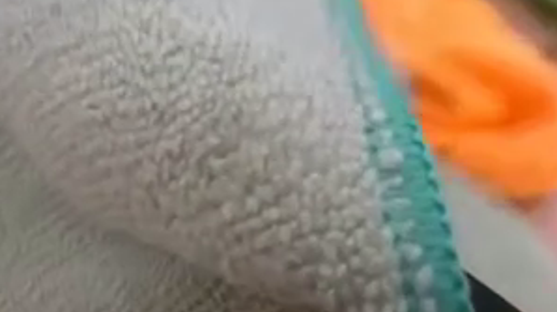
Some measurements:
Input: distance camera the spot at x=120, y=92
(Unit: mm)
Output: I'd say 82 millimetres.
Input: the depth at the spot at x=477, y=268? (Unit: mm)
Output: The depth is 197 millimetres.
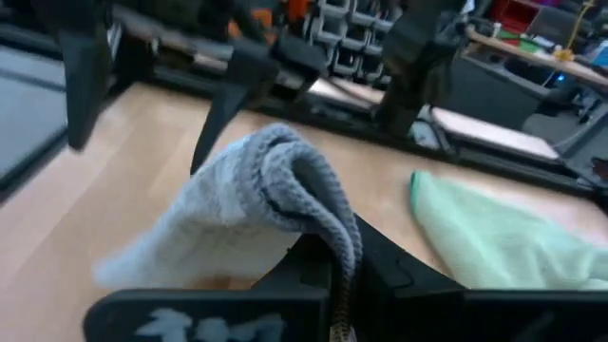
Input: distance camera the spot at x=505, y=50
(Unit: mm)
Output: I'd say 1873 millimetres.
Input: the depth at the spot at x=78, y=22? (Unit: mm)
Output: The depth is 154 millimetres.
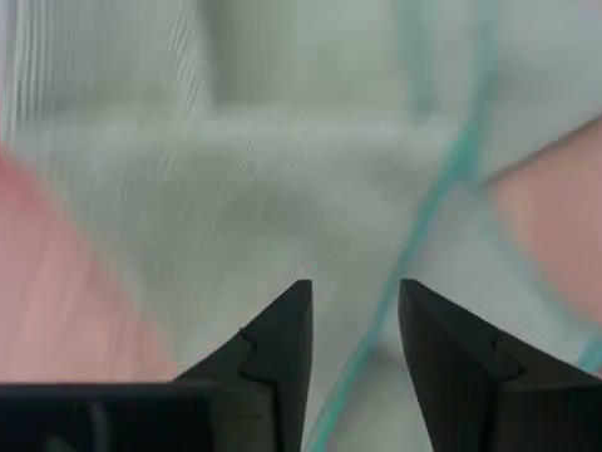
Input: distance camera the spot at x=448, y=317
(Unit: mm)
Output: I'd say 79 millimetres.
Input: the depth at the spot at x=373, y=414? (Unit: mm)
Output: The depth is 166 millimetres.
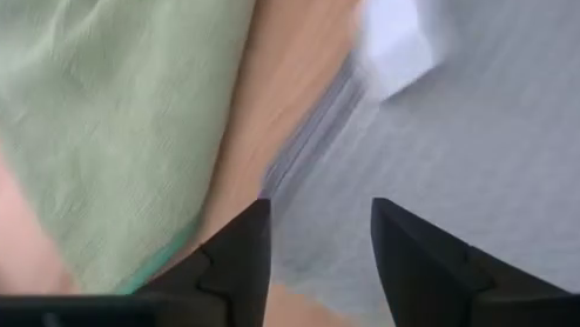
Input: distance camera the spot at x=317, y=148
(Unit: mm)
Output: I'd say 173 millimetres.
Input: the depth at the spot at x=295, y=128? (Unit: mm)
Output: The depth is 179 millimetres.
